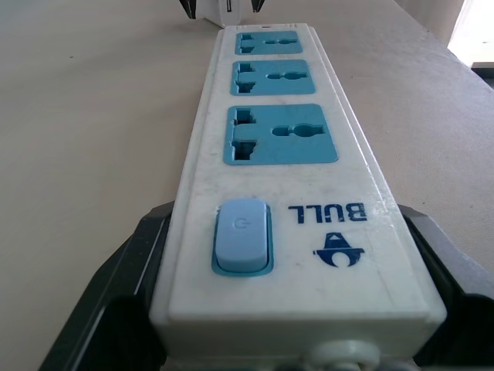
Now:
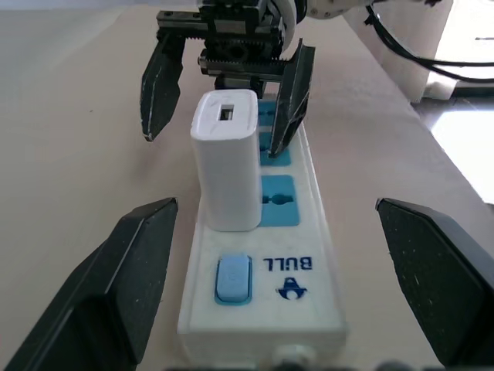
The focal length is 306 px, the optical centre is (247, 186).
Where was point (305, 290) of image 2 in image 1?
[361, 251]
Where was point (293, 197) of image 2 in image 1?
[325, 128]
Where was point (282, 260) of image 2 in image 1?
[317, 207]
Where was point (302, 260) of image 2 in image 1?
[350, 207]
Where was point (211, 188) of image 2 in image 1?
moved
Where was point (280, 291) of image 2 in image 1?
[320, 253]
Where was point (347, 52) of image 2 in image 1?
[365, 1]
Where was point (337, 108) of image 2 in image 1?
[360, 53]
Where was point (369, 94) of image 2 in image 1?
[396, 40]
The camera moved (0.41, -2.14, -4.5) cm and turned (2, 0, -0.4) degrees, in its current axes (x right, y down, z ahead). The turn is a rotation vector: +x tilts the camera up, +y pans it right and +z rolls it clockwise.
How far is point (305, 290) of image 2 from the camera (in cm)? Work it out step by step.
In image 1: (361, 251)
Lens distortion: small
Without the rotation = (361, 251) rotated by (-2, 0, 0.4) degrees = (361, 263)
Parallax in x = 361 − 305 = 56 px
Pixels from centre = 361 − 247 = 114 px
Depth = (focal length × move right − pixels from centre × move ahead) ÷ parallax = (306 × 0.41 − 114 × (-4.5)) ÷ 56 = (125.46 − (-513)) ÷ 56 = 638.46 ÷ 56 = 11.4 cm
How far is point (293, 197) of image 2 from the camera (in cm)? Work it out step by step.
In image 1: (325, 128)
Lens distortion: small
Without the rotation = (325, 128) rotated by (-2, 0, 0.4) degrees = (325, 140)
Parallax in y = 140 − 197 = -57 px
Pixels from centre = 140 − 186 = -46 px
Depth = (focal length × move down − pixels from centre × move ahead) ÷ parallax = (306 × (-2.14) − (-46) × (-4.5)) ÷ (-57) = (-654.84 − 207) ÷ (-57) = -861.84 ÷ (-57) = 15.1 cm
